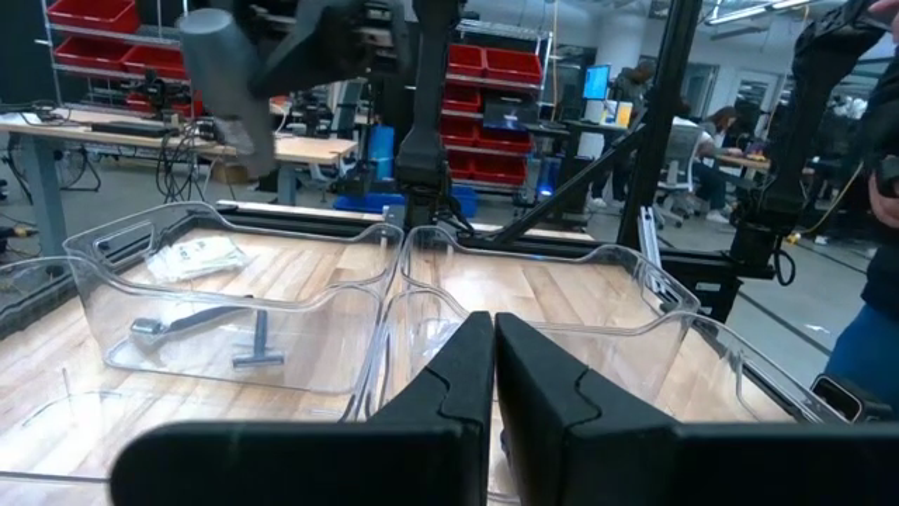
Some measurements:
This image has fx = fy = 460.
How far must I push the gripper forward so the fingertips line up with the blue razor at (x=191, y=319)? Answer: approximately 9.8 inches
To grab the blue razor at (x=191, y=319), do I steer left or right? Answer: left
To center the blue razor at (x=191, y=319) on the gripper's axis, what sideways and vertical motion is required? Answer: 9.2 inches left, then 5.0 inches down
